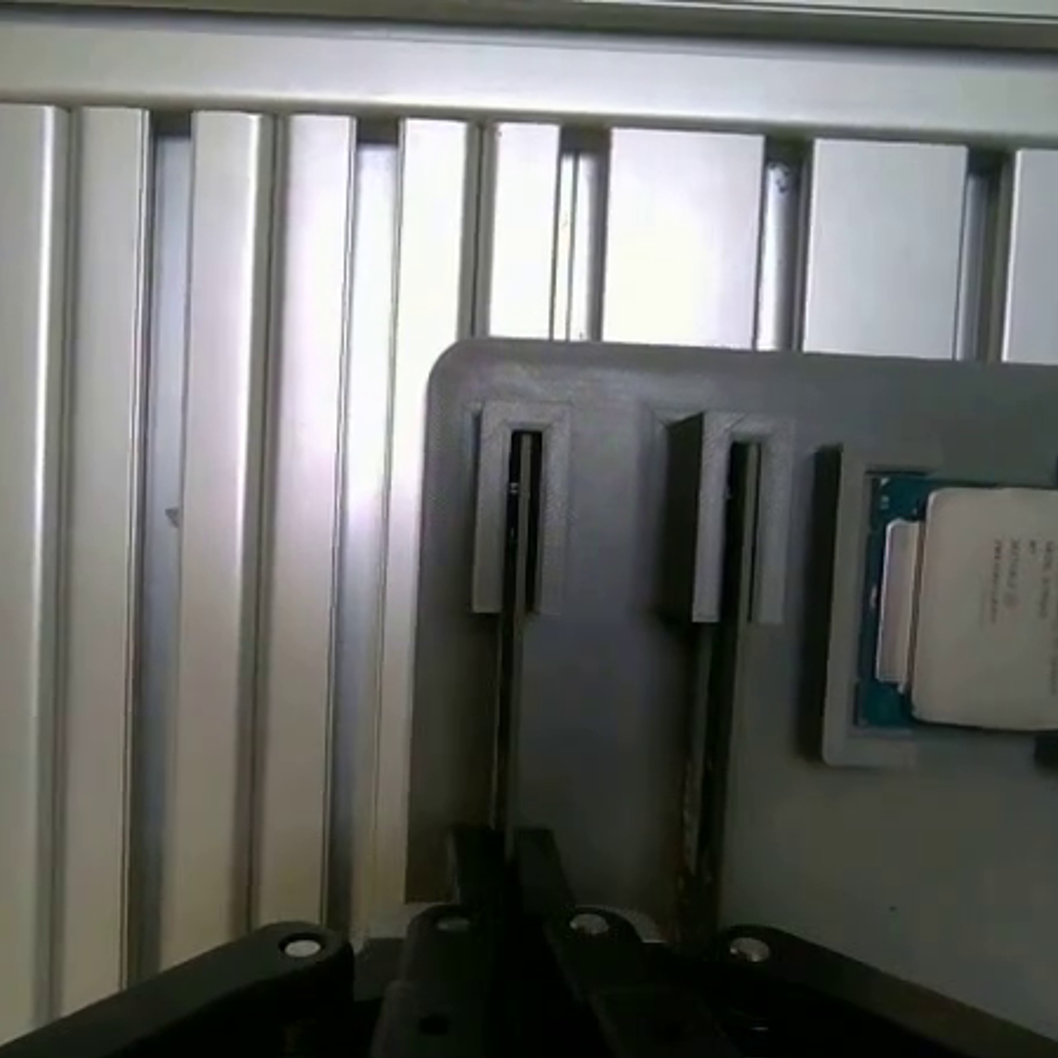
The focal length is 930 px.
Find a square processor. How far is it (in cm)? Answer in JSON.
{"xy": [1007, 594], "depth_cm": 15.8}
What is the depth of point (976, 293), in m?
0.182
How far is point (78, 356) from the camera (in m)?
0.183
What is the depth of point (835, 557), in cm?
16.3
